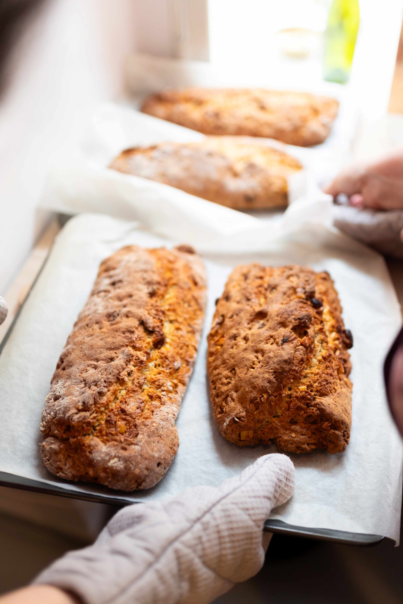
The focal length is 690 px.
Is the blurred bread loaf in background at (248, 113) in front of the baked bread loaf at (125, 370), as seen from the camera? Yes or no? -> No
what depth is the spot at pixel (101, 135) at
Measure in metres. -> 0.938 m
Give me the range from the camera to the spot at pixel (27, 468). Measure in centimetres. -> 62.2 cm
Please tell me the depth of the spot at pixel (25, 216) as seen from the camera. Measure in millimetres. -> 810 mm
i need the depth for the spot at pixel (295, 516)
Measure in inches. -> 23.8 in
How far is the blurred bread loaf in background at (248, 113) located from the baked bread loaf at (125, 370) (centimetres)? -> 47.8 cm
